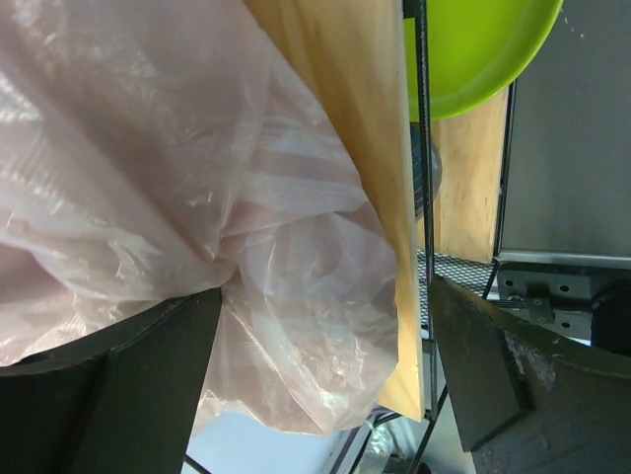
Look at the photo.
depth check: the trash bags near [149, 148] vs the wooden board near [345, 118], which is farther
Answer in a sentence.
Of the trash bags near [149, 148] and the wooden board near [345, 118], the camera is farther from the wooden board.

